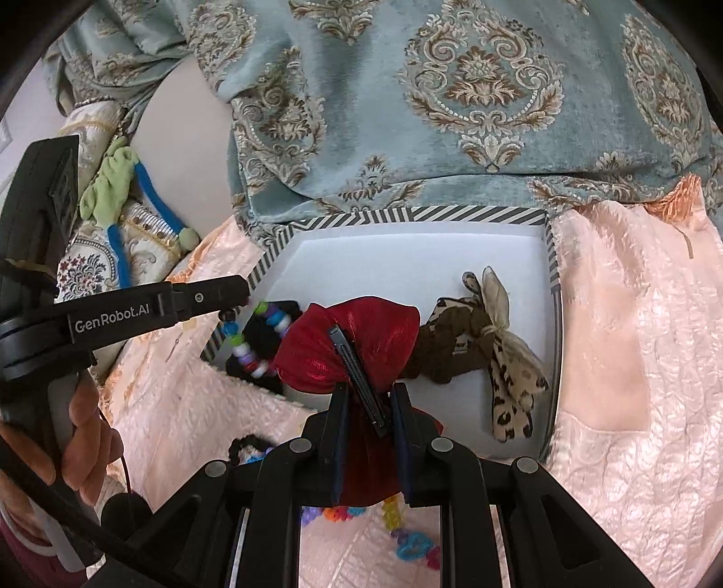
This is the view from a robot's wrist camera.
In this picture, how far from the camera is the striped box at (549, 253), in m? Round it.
0.20
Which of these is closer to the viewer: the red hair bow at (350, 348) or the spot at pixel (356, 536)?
red hair bow at (350, 348)
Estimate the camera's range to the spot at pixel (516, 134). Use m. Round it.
0.25
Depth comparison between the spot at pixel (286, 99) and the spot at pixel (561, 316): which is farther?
spot at pixel (286, 99)
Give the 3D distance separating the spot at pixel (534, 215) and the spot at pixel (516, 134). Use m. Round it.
0.13
